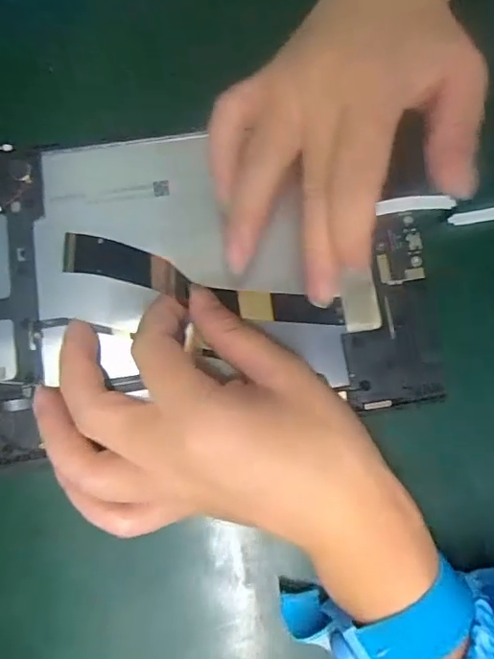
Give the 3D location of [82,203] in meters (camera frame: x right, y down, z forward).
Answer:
(-0.080, -0.062, 0.258)

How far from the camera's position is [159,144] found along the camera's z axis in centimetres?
26.6

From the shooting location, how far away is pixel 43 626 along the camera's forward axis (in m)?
0.805

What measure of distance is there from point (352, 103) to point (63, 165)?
0.468 ft

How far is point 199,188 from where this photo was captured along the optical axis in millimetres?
260

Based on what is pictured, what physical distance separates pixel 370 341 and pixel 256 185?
0.296ft

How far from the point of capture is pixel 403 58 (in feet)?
0.689

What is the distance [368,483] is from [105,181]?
182 millimetres

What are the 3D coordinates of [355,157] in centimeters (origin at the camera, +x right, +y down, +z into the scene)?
(4.1, -6.5, 19.9)

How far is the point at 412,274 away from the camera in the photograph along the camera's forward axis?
0.255 meters

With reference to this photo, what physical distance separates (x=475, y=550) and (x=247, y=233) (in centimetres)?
18.9

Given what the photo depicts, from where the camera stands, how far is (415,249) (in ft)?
0.839

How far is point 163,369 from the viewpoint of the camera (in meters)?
0.205

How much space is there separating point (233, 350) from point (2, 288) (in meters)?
0.116

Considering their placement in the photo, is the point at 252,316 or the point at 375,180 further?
the point at 252,316

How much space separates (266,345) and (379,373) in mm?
59

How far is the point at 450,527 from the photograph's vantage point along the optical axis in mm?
274

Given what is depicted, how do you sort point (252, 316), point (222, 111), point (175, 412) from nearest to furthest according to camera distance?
1. point (175, 412)
2. point (222, 111)
3. point (252, 316)

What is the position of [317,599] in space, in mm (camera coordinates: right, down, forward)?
(31, 118, 245)

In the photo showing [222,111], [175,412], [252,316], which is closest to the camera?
[175,412]

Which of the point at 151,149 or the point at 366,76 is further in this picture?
the point at 151,149

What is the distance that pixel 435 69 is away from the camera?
20.9 centimetres

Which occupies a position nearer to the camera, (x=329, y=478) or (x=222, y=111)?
(x=329, y=478)
